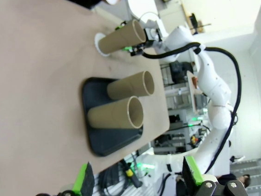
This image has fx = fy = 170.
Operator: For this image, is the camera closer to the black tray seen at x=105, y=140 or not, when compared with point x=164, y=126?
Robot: Yep.
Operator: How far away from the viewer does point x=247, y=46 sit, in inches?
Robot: Around 141.4 in.
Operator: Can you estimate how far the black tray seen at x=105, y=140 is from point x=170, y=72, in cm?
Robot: Around 342.7 cm.
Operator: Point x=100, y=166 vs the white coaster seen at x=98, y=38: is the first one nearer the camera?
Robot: Yep.
